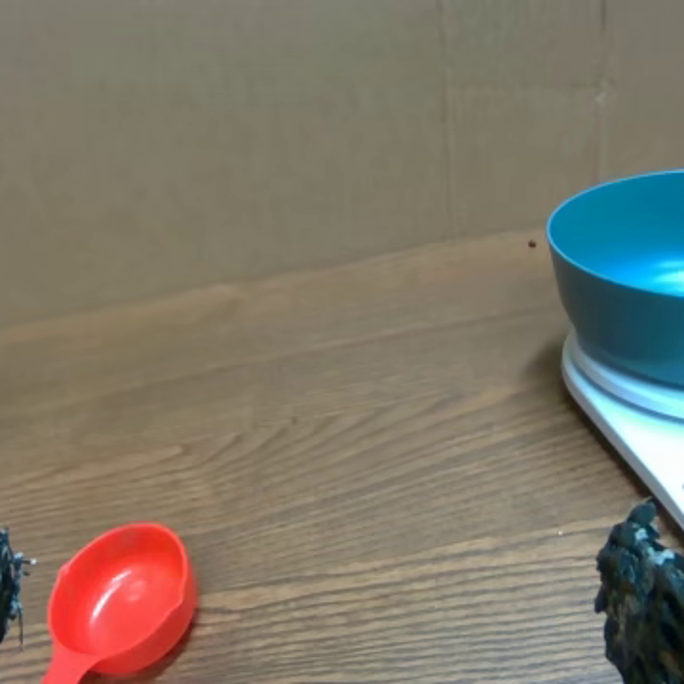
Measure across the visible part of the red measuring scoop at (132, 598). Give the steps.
True size: about 6.4 cm
Edge pixels: (48, 612), (194, 588)
Apparent size = sqrt((194 - 48)^2 + (612 - 588)^2) = 148 px
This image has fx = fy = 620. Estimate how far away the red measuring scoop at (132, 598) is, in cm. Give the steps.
Depth = focal length * true size / apparent size = 620 * 6.4 / 148 = 26.8 cm
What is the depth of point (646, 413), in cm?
31.8
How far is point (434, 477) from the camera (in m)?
0.338
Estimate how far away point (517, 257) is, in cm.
55.1
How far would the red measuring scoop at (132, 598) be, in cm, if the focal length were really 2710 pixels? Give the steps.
Depth = focal length * true size / apparent size = 2710 * 6.4 / 148 = 117.2 cm
